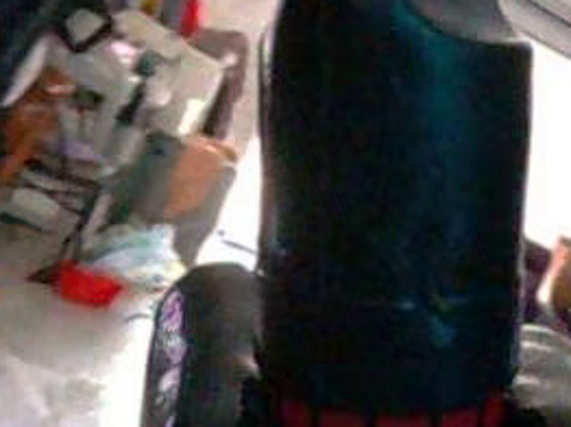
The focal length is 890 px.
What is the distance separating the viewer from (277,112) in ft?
0.226

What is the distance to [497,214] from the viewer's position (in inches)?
2.68

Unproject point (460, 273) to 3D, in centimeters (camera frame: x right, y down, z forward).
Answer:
(1.3, 0.5, 6.7)

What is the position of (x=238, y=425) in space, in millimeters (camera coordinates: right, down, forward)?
(-4, 17, 72)

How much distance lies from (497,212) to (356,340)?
0.57 inches

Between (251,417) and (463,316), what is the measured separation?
0.019 m

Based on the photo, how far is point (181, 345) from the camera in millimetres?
88

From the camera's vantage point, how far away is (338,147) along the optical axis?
0.066 m

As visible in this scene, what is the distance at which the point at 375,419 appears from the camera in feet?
0.228

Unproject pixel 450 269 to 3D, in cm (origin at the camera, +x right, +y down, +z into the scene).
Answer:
(1.2, 0.4, 6.7)

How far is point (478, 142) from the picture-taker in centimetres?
6.6

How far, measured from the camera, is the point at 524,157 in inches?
2.76

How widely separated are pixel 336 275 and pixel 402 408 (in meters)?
0.012

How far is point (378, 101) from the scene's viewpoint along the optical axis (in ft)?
0.212

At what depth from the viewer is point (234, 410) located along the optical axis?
0.073 meters
